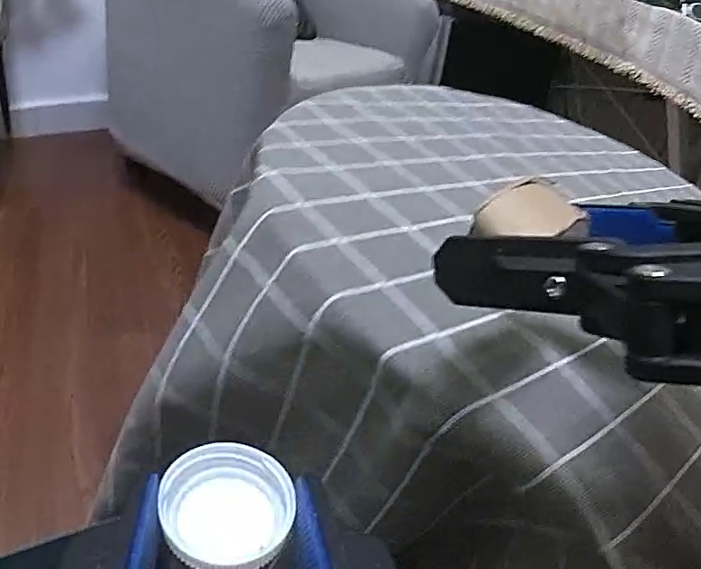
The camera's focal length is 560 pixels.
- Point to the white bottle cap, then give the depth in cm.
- (228,517), 11.4 cm
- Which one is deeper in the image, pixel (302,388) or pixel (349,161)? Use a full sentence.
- Comparing pixel (349,161) with pixel (302,388), the object at greater depth is pixel (349,161).
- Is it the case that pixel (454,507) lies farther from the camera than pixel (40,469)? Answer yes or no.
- no
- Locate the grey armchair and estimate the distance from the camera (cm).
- (231,47), 88.8 cm
